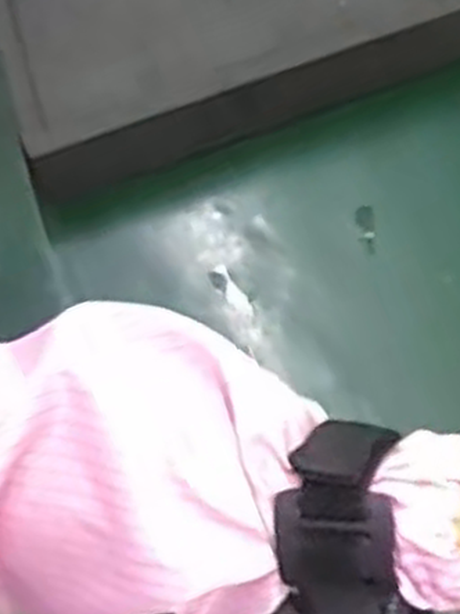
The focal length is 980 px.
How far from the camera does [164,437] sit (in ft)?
1.007

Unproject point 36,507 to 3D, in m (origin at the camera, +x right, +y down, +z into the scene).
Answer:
(-0.062, 0.064, 0.318)

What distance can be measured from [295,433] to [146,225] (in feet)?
0.912

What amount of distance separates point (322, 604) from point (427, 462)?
58mm

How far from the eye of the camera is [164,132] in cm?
54.7

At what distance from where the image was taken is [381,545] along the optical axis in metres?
0.291

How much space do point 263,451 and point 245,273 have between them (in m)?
0.224

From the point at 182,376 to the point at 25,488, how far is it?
6.2 cm

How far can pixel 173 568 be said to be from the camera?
306 mm

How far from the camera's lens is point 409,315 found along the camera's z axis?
492mm

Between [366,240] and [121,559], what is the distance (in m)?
0.255

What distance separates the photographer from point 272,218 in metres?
0.525

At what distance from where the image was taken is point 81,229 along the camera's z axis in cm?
56.4

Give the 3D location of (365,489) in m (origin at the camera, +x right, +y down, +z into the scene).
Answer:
(0.039, 0.053, 0.290)

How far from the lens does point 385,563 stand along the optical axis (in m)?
0.293

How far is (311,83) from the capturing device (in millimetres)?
545

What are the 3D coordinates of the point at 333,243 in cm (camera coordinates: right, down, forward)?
(5.4, -3.4, 51.5)
